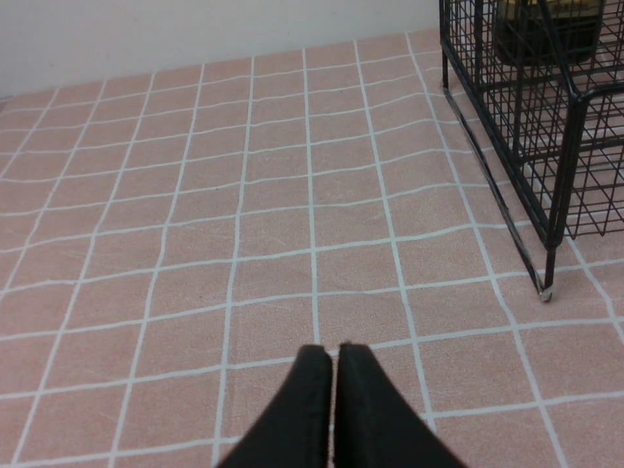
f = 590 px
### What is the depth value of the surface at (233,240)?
Approximately 363 millimeters.

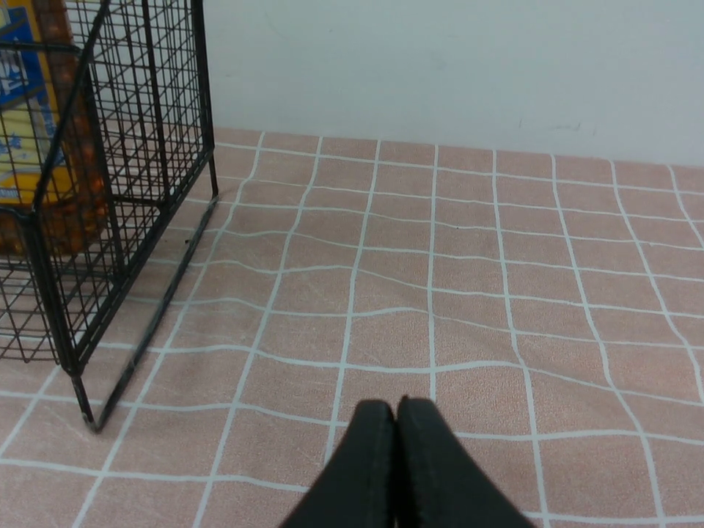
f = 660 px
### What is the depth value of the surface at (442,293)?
Approximately 410 millimeters.

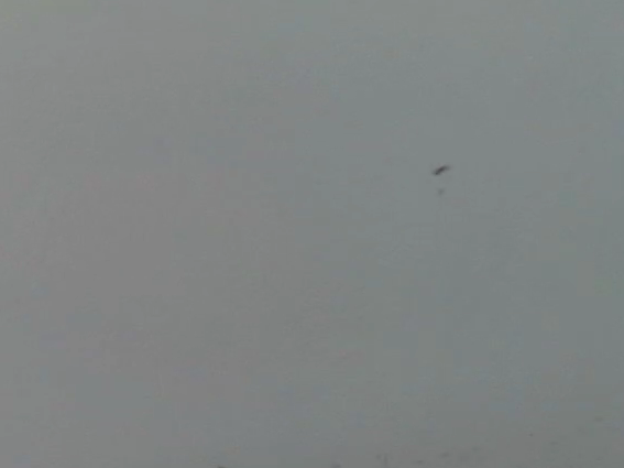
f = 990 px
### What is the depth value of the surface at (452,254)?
Approximately 357 millimeters.

